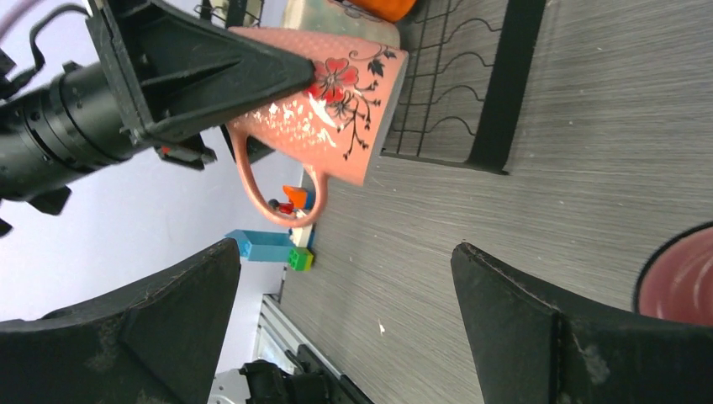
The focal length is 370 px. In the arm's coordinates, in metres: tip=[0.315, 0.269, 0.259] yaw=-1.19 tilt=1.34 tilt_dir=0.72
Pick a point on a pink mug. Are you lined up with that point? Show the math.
Pink mug: pixel (325, 125)
Going straight down, the gripper lands at: (601, 280)
Gap right in the picture ≈ -0.018 m
Gap up in the picture ≈ 0.065 m
Picture right, in the arm's axes = (cos(yaw), sin(yaw)) = (cos(-1.19), sin(-1.19)) = (0.372, -0.928)
Picture up, in the arm's axes = (-sin(yaw), cos(yaw)) = (0.928, 0.372)
Move = gap right · picture right + gap up · picture up = -0.018 · (0.372, -0.928) + 0.065 · (0.928, 0.372) = (0.054, 0.041) m
New position = tip + move = (0.315, 0.269) + (0.054, 0.041) = (0.369, 0.310) m
Length of the move = √(0.054² + 0.041²) = 0.068 m
Lined up (within 0.02 m)? 0.068 ≥ 0.02, so no
